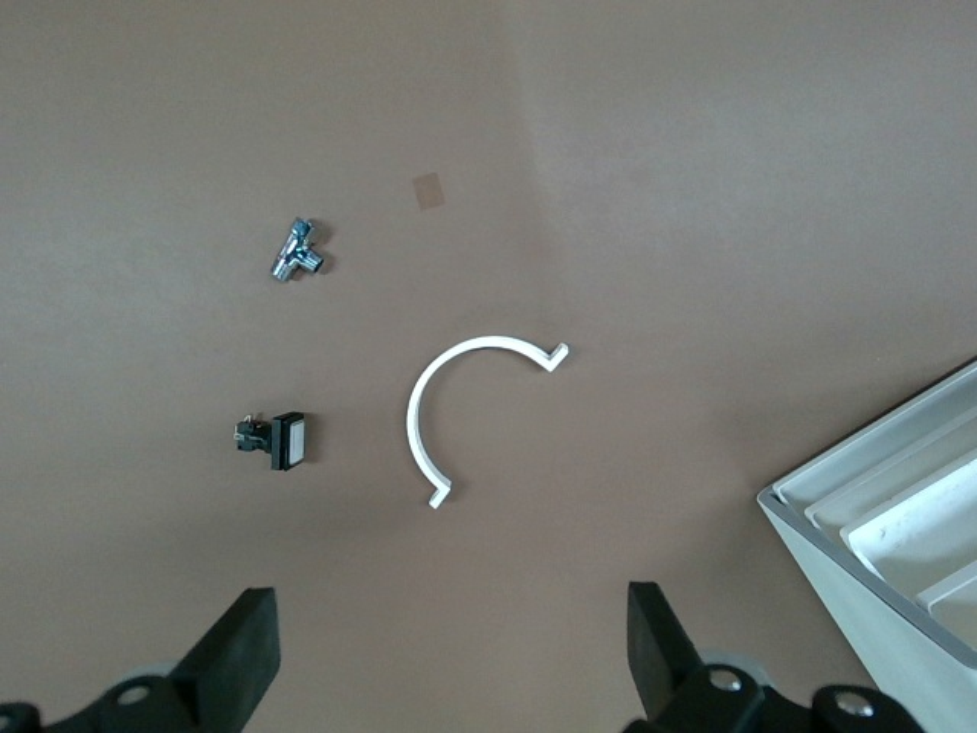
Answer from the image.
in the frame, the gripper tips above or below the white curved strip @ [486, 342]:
below
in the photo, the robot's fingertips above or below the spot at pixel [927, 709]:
above
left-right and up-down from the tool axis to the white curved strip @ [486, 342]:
0.3 centimetres right, 5.6 centimetres up
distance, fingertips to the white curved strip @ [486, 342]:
40.0 centimetres
